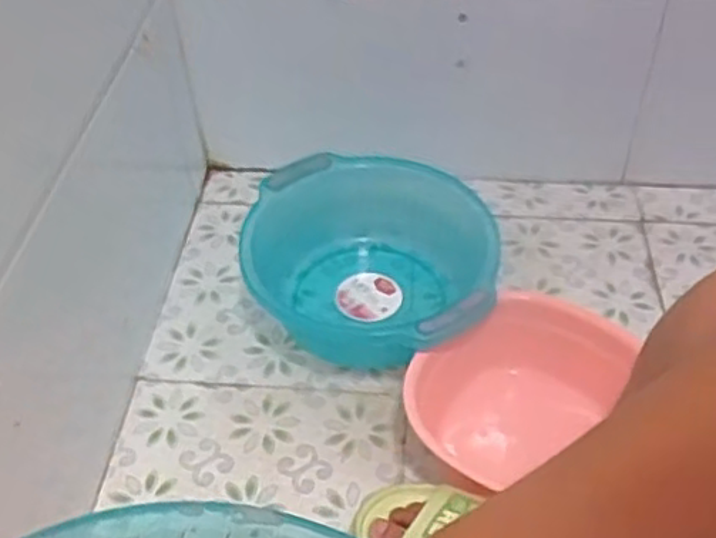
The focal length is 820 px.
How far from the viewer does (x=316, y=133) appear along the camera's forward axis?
1258mm

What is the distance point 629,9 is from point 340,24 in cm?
37.2

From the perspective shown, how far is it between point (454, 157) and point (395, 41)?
28.6 centimetres

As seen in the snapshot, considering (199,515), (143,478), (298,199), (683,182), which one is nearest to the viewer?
(199,515)

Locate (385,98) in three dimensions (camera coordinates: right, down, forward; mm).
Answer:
(40, -253, 1210)

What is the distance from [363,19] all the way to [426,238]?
300 mm

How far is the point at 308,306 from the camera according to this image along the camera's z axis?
3.392 feet

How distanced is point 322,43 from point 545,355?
52.3cm

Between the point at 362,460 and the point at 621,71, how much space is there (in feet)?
2.201

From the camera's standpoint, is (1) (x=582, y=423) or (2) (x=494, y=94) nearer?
(1) (x=582, y=423)

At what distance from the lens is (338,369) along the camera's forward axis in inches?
37.64

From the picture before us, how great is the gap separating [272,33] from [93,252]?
1.230ft

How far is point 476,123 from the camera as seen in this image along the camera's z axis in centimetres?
126.5

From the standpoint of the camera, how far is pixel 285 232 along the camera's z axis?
1066mm

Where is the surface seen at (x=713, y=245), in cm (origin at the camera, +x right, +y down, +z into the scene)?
(47.2, -3.1, 107.6)

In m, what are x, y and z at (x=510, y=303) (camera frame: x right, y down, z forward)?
(0.165, 0.038, 0.883)

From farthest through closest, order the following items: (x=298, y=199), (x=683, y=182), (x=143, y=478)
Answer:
(x=683, y=182)
(x=298, y=199)
(x=143, y=478)

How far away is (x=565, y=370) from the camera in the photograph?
90.4 cm

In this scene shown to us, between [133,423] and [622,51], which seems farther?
[622,51]

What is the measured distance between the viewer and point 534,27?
1076 mm

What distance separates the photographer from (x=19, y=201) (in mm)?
1138

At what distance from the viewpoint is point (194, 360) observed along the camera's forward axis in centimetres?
96.9
